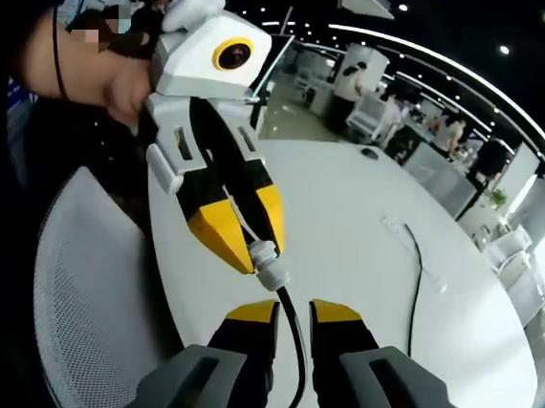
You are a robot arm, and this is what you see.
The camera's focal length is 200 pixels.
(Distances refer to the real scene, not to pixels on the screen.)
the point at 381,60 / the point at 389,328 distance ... 217.8 inches
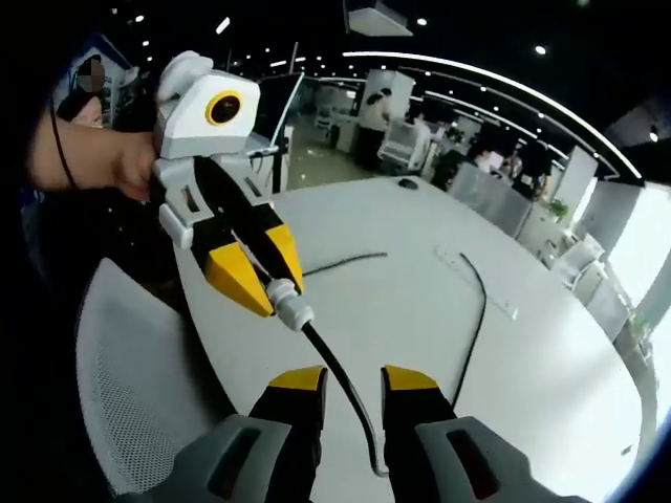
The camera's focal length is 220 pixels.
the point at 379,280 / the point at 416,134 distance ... 98.2 inches
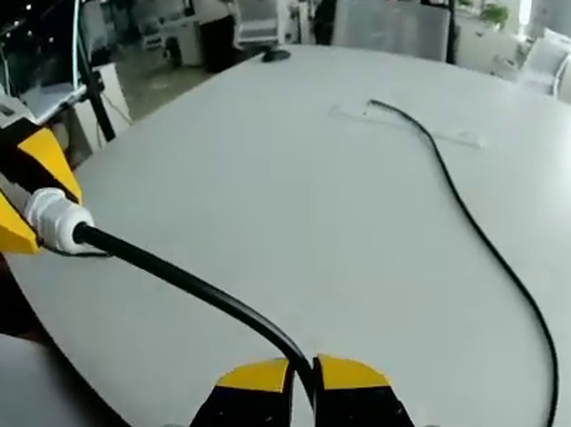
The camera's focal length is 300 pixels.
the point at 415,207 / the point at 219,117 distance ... 17.5 inches
